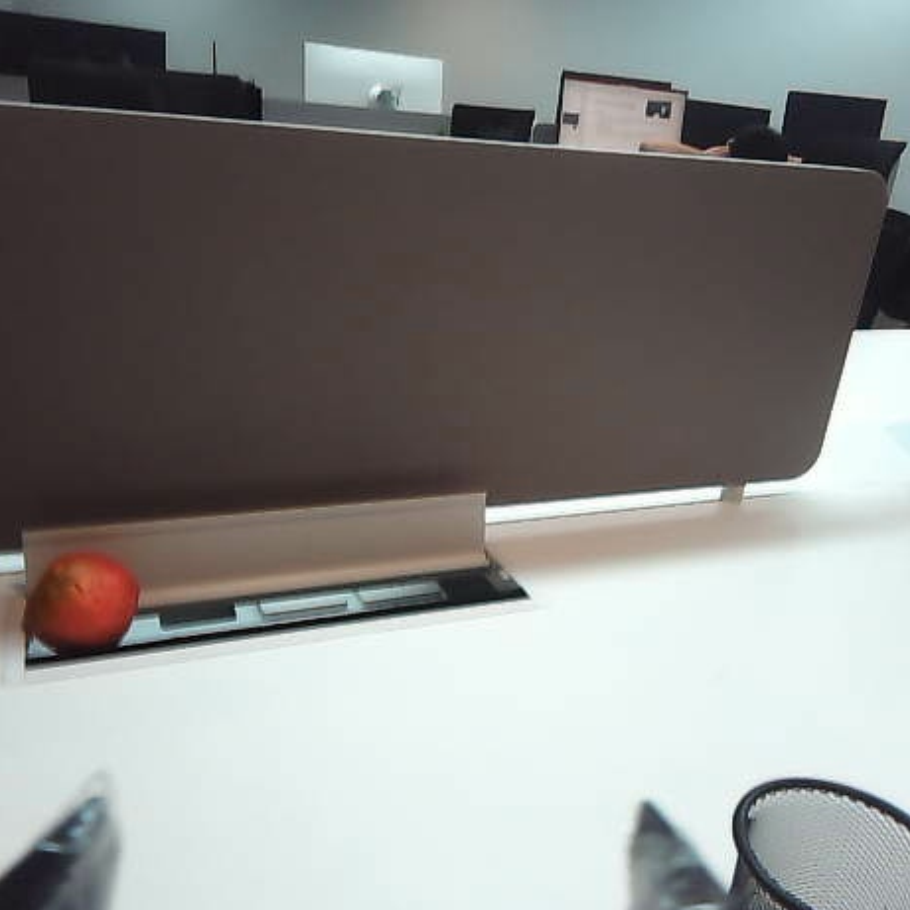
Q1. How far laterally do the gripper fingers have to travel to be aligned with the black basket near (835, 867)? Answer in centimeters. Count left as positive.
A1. -17.5

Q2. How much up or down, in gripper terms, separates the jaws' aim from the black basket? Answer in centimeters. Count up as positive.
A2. -26.5

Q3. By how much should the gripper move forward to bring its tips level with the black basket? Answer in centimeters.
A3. 20.1

